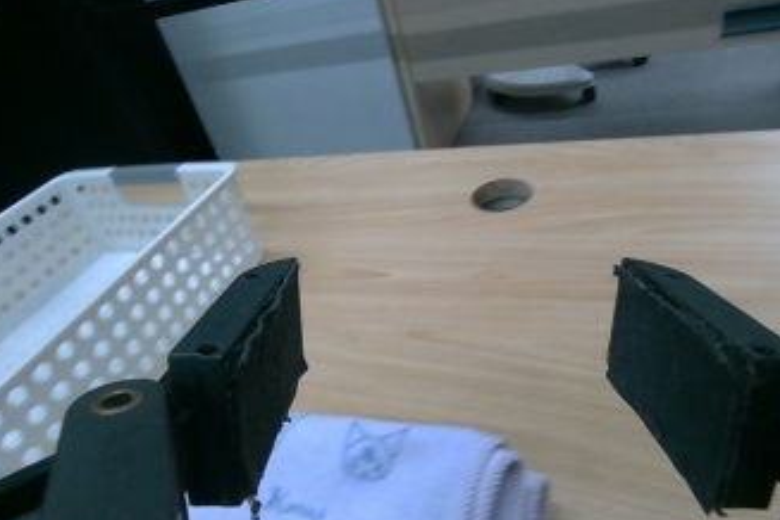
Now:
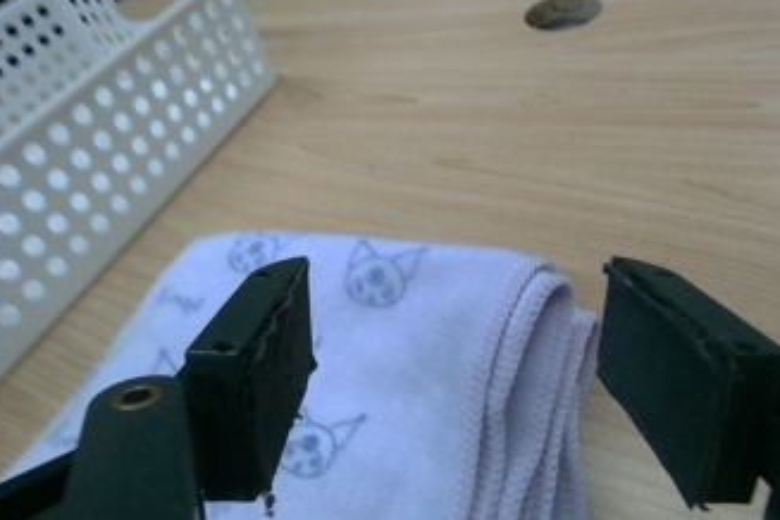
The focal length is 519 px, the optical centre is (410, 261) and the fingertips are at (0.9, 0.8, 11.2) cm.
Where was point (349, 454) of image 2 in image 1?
out of view
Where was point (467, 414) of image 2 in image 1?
out of view
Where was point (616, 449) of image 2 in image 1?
out of view
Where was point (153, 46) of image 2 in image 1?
[165, 244]
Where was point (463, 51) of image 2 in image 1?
[423, 229]
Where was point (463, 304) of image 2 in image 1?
[441, 478]
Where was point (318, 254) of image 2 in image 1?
[318, 436]
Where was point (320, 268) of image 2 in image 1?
[323, 449]
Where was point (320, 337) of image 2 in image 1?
[325, 509]
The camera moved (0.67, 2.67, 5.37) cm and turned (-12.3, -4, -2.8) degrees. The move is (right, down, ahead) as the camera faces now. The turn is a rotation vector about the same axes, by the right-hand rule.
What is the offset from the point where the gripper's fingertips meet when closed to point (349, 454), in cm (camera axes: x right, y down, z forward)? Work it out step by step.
In image 1: out of view, so can't triangulate
Estimated depth ≈ 15.1 cm
Right of the camera = (x - centre x) * depth / focal length = (349 - 410) * 15.1 / 519 = -1.8 cm
Down from the camera = (y - centre y) * depth / focal length = (454 - 261) * 15.1 / 519 = 5.6 cm
From the fingertips = (right, down, depth) - fingertips = (-1.8, 5.6, 15.1) - (0.9, 0.8, 11.2) = (-2.7, 4.8, 3.9) cm
Would closing now pinch that exact spot? no
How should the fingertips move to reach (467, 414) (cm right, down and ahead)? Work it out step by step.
In image 1: out of view, so can't triangulate
Estimated depth ≈ 14.0 cm
Right of the camera = (x - centre x) * depth / focal length = (467 - 410) * 14.0 / 519 = 1.5 cm
Down from the camera = (y - centre y) * depth / focal length = (414 - 261) * 14.0 / 519 = 4.1 cm
From the fingertips = (right, down, depth) - fingertips = (1.5, 4.1, 14.0) - (0.9, 0.8, 11.2) = (0.6, 3.3, 2.8) cm
Would closing now pinch that exact spot? no
